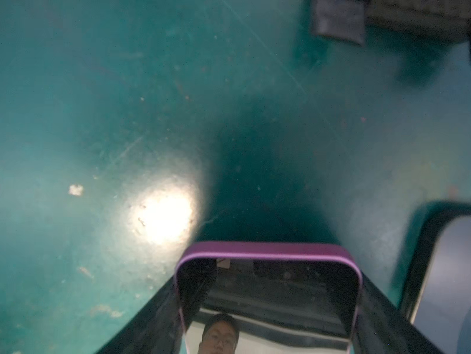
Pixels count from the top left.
How far apart sideways are the gripper tips and the purple phone seen at (268,285), and in what direction in centimetres?
=> right: 0.4
